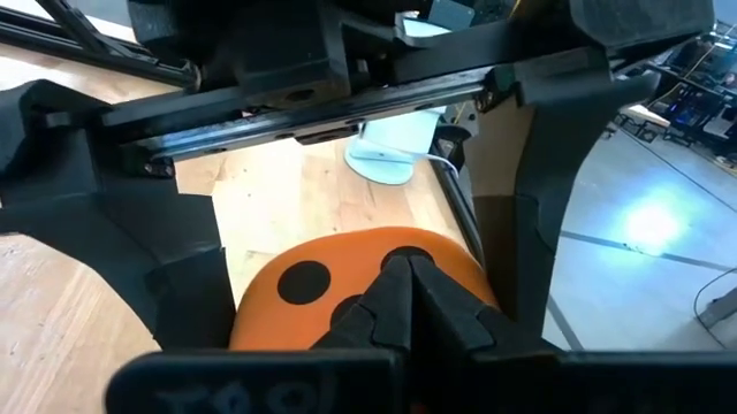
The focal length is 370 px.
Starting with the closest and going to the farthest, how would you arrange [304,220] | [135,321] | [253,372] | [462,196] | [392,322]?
[253,372], [392,322], [135,321], [304,220], [462,196]

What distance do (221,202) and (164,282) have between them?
0.23 m

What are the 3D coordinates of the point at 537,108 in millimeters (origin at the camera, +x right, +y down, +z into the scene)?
(34, -21, 76)

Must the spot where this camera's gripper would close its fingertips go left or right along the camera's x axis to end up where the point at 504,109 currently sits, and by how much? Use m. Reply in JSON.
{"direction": "right", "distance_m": 0.022}

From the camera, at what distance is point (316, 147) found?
39.1cm

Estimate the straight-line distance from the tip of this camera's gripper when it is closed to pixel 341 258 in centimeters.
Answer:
2.0

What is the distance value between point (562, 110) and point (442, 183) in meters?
0.34

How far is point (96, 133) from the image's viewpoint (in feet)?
0.25

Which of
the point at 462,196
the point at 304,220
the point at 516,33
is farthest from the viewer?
the point at 462,196

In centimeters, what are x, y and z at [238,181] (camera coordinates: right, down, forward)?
(-11.5, -2.4, 32.4)

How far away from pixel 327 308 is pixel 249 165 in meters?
0.27

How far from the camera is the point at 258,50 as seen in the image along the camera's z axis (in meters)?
0.07

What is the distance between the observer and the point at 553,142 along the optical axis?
0.08 meters

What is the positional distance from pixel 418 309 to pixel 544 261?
36 millimetres

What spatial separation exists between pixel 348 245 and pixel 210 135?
0.164ft

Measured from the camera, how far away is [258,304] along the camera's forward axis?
0.328ft

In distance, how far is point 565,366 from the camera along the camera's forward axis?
0.03m

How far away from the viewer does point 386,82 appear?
0.09 metres

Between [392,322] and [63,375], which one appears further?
[63,375]

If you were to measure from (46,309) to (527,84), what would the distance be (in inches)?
10.59

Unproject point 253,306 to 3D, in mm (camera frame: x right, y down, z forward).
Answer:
(-31, 26, 100)

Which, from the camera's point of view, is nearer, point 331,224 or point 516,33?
point 516,33

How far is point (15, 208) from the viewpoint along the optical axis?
0.247 ft

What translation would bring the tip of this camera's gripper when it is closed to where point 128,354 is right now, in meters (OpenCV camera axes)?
(-0.147, 0.064, 0.098)

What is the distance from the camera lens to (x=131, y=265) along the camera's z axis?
8.4 cm

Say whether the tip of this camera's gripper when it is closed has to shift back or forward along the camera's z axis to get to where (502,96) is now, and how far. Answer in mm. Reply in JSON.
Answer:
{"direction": "back", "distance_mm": 21}

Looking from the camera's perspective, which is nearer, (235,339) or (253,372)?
(253,372)
